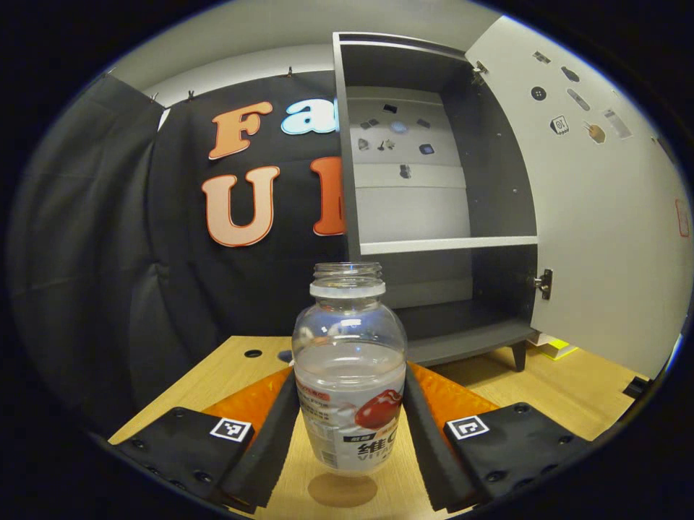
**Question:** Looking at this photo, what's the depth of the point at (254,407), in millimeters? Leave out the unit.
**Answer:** 82

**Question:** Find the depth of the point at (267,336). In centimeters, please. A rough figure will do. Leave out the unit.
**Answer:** 84

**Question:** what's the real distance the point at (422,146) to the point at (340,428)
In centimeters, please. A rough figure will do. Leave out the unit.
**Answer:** 75

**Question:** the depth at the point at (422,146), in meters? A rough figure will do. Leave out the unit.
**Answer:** 0.61

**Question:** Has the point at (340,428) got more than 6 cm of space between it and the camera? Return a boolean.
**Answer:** True

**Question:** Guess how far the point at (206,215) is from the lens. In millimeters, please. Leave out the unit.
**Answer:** 778

